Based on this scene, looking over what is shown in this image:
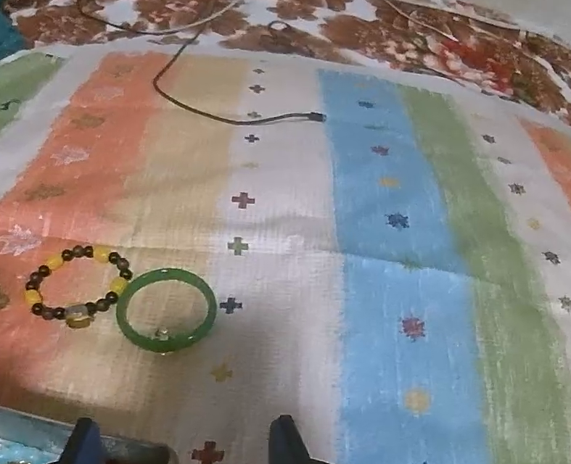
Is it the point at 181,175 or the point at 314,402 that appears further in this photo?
the point at 181,175

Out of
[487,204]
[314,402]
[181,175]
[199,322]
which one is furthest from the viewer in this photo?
[487,204]

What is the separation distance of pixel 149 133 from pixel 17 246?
7.83 inches

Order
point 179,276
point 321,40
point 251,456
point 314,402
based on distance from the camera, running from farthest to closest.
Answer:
1. point 321,40
2. point 179,276
3. point 314,402
4. point 251,456

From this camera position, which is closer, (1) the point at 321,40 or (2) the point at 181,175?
(2) the point at 181,175

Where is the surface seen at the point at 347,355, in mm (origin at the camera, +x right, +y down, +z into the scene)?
(45, 83, 299)

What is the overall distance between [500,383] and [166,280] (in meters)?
0.271

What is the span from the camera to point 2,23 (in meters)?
0.662

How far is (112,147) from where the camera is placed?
44.5 centimetres

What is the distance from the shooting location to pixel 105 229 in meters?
0.358

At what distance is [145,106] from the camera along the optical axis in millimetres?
510

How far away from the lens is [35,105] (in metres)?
0.502

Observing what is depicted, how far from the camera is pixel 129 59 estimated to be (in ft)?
1.996

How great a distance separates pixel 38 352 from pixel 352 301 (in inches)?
9.11

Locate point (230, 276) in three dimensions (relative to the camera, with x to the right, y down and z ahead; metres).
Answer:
(-0.042, 0.034, 0.336)

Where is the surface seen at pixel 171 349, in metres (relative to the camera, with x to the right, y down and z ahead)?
(-0.076, 0.078, 0.285)

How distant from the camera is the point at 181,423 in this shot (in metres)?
0.249

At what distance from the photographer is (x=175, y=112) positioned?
50.4 cm

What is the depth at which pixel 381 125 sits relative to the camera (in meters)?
0.541

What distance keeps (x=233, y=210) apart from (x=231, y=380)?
162mm

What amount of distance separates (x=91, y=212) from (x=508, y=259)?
39.4 cm

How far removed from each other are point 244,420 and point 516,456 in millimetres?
200

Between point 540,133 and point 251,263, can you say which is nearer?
point 251,263
